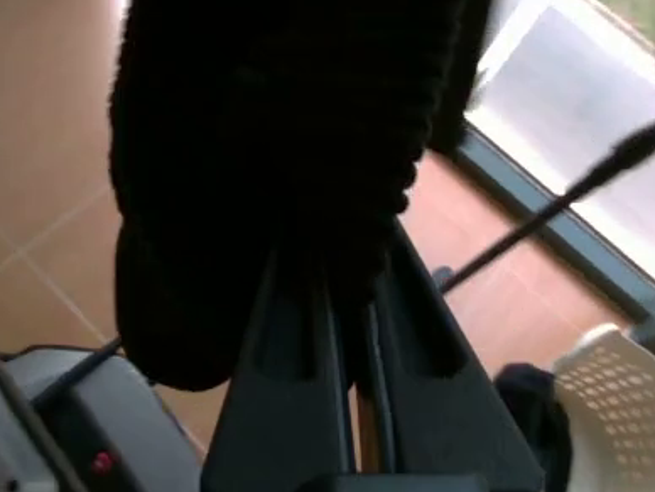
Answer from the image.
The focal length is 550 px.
Which has the larger distance to the camera, the spot at column 156, row 489 or the spot at column 591, row 87?
=> the spot at column 591, row 87
What's the depth to the spot at column 463, row 174?
=> 1.48 m
Say which is nearer to the lens: the spot at column 573, row 291 or the spot at column 554, row 68.
=> the spot at column 554, row 68
The spot at column 647, row 220: less than 3 m from camera?
=> yes
At what distance from the camera does the spot at column 642, row 484 appear?
=> 1.16 m
Between the spot at column 573, row 291 and the spot at column 554, row 68, what's the distance?
=> 0.56 m
The spot at column 642, row 484 to the spot at column 591, row 87, how far?
=> 0.83 m
Estimate, in the real 3D scene, the distance from the spot at column 463, row 174 to the spot at column 156, row 489.
=> 1.06 m
